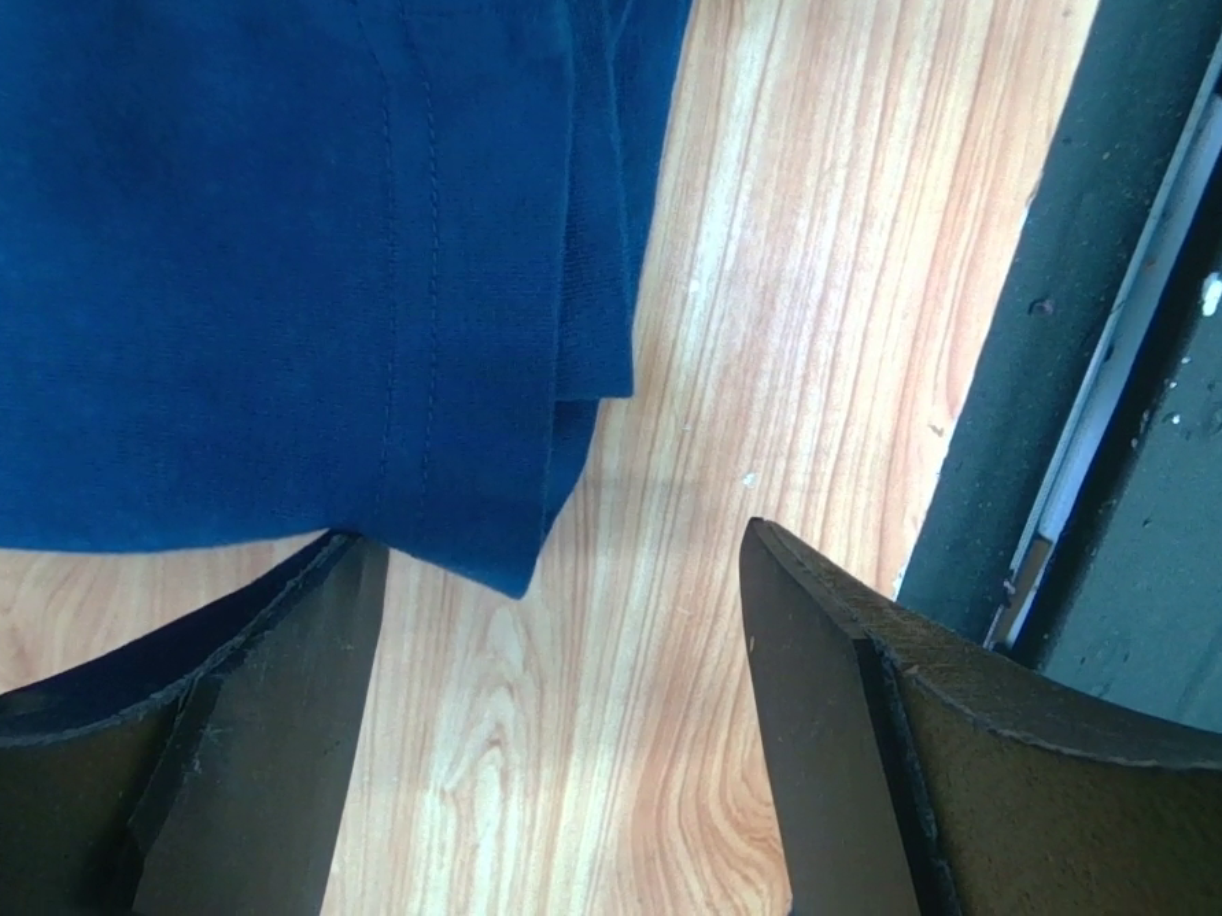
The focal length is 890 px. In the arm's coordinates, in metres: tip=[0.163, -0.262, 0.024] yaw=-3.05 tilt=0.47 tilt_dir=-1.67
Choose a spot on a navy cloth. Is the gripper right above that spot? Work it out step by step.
Navy cloth: pixel (165, 200)
Going straight down, the gripper lands at: (556, 521)
Error right in the picture ≈ -0.058 m
Error up in the picture ≈ 0.056 m
Picture right, in the arm's axes = (cos(yaw), sin(yaw)) = (cos(-3.05), sin(-3.05)) = (-0.996, -0.091)
Picture up, in the arm's axes = (-sin(yaw), cos(yaw)) = (0.091, -0.996)
Move = error right × picture right + error up × picture up = -0.058 × (-0.996, -0.091) + 0.056 × (0.091, -0.996) = (0.063, -0.050) m
Target = tip + move = (0.163, -0.262) + (0.063, -0.050) = (0.226, -0.312) m
Length of the move = √(0.063² + (-0.050)²) = 0.080 m
Lined up (within 0.02 m)? 0.080 ≥ 0.02, so no
